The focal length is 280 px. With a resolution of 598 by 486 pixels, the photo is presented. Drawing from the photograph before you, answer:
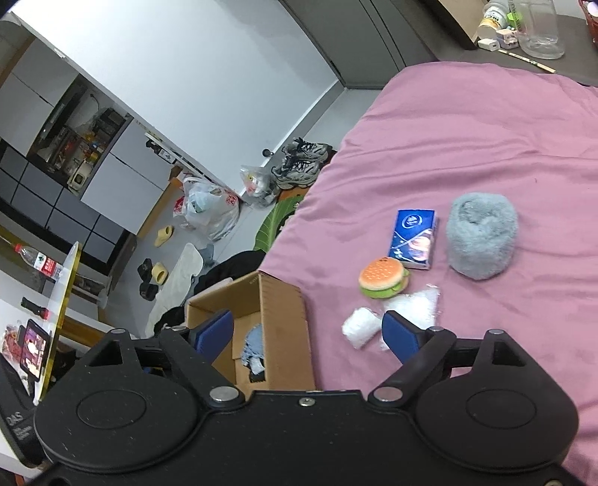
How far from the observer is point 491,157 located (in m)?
0.294

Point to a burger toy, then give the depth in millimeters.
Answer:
(382, 277), 294 millimeters

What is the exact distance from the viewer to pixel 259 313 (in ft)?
1.357

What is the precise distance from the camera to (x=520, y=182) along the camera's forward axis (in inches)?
10.18

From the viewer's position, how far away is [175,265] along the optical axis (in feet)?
5.244

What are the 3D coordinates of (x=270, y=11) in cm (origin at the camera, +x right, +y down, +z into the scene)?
(-17.8, -116.1, 100.7)

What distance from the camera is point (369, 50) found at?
3.481ft

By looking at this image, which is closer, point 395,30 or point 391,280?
point 391,280

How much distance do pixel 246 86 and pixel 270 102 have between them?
15.5 centimetres

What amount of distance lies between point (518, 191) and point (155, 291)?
184.7cm

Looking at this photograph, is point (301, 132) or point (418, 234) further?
point (301, 132)

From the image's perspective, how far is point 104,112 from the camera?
1.751 meters

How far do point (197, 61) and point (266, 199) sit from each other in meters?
0.728

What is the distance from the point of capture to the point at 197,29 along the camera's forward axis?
87.2 cm

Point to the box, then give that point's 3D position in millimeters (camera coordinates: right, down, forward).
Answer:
[284,325], at (-26, 89, 310)

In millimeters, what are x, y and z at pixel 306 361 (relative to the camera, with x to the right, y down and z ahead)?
(0, 134, 309)

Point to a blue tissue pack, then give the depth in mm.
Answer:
(413, 239), 306 mm

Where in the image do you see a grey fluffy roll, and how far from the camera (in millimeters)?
(482, 236), 219 millimeters

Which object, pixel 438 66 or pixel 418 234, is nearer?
pixel 418 234

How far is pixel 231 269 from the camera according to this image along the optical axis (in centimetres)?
118.2

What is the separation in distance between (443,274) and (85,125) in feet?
9.273

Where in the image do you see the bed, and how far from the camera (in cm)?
[486, 150], 30.2 cm
